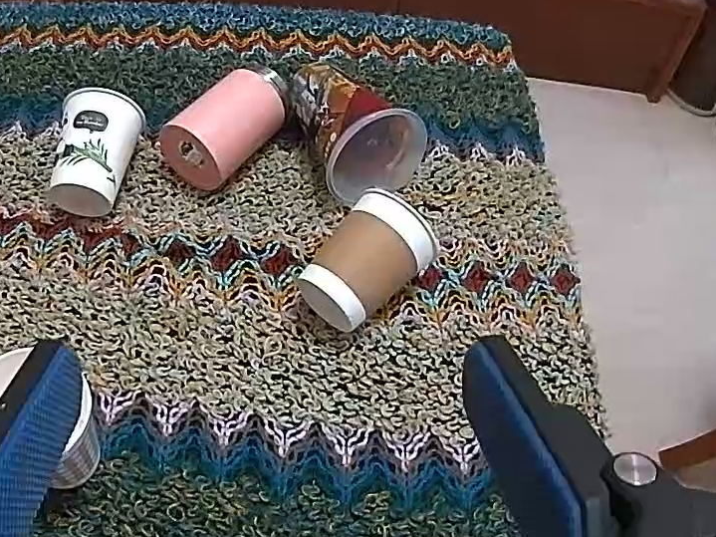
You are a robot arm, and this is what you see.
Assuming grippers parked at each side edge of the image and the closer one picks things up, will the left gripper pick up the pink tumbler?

yes

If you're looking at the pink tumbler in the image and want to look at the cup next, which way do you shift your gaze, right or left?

right

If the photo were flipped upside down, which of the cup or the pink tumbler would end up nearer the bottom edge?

the pink tumbler

